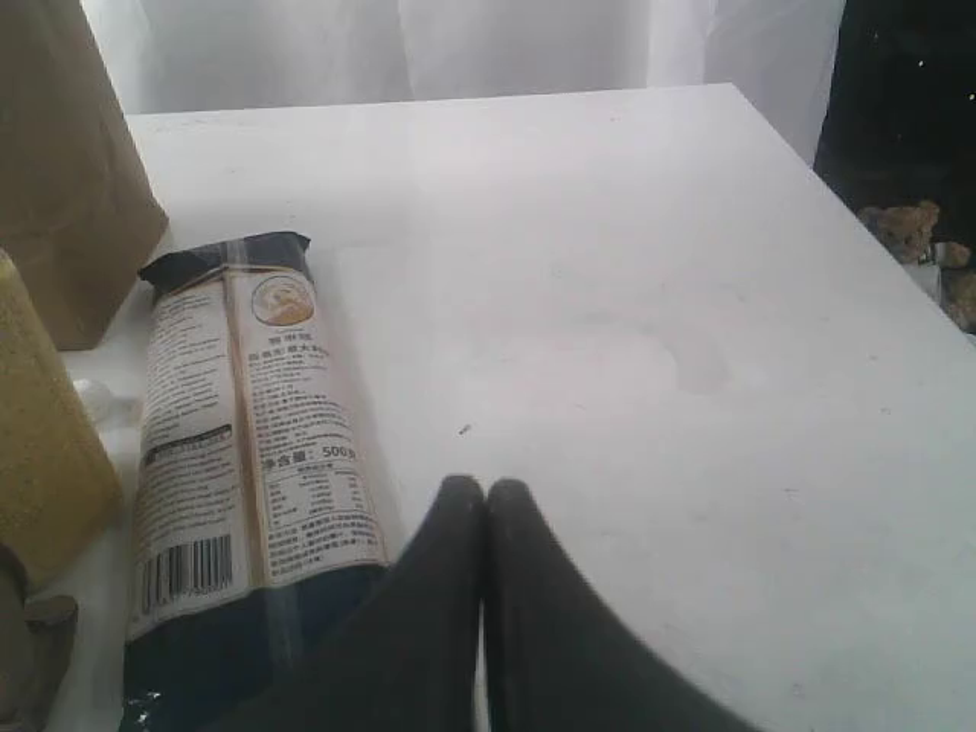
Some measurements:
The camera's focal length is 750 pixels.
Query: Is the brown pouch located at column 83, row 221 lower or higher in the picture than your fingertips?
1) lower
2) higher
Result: 2
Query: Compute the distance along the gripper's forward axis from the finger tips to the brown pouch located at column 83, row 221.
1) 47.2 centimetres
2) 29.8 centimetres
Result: 2
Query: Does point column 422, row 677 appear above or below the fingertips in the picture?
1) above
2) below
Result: 2
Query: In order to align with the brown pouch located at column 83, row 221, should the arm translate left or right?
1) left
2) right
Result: 1
